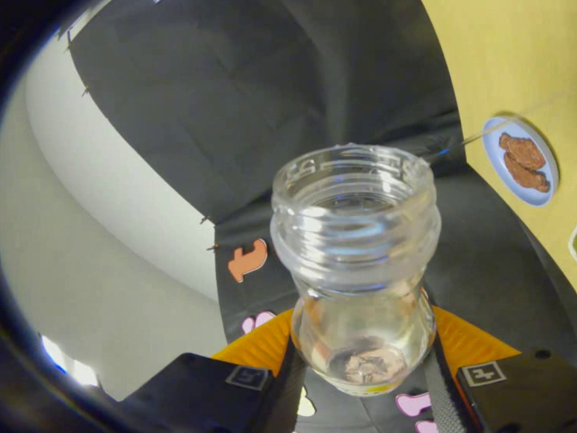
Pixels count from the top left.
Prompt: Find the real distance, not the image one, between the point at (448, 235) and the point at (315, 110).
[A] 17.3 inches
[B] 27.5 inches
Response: B

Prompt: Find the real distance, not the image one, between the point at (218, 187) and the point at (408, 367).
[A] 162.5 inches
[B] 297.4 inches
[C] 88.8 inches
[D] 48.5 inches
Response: D

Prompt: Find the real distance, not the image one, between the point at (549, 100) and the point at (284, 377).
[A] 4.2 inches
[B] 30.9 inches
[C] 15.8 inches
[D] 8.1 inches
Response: C

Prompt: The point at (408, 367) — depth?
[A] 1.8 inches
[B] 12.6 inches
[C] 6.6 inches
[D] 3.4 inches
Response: D

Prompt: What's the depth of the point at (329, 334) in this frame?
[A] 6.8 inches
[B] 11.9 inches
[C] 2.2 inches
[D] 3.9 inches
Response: D

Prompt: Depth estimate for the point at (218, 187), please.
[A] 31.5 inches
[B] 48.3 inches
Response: B

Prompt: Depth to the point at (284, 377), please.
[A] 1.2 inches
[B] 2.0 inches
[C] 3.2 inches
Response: C

